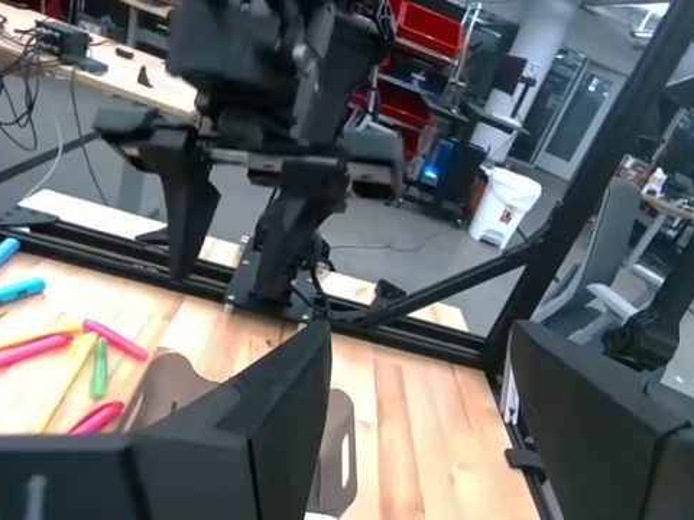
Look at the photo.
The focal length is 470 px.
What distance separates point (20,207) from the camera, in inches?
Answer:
About 27.2in
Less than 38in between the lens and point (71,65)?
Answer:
No
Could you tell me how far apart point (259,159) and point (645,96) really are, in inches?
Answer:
About 20.1in
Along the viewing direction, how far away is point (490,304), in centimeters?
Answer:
About 261.7cm
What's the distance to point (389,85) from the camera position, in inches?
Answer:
About 158.2in
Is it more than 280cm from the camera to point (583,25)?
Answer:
Yes
